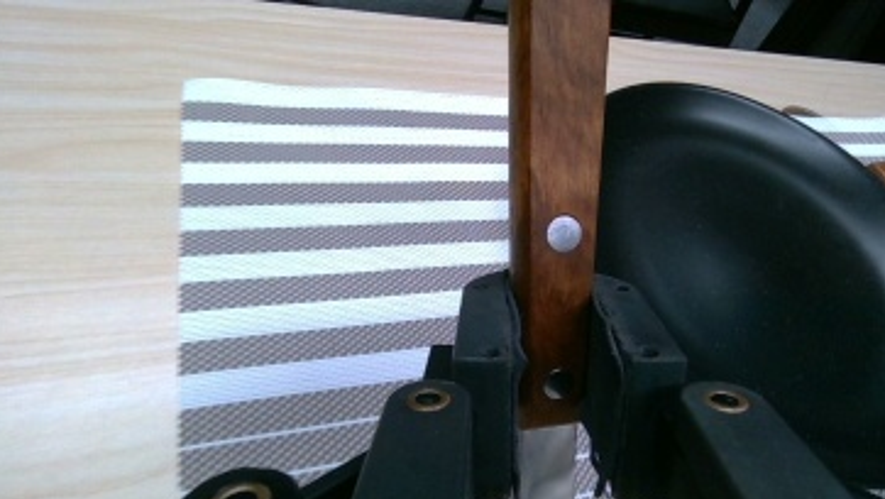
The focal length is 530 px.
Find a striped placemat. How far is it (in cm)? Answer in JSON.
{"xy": [343, 211], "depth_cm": 21.3}
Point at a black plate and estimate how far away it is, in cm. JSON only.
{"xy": [785, 265], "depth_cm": 25.7}
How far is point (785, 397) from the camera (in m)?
0.214
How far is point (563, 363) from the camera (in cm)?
9.7
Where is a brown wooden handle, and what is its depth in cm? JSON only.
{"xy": [558, 28], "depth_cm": 8.1}
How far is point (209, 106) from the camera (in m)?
0.223
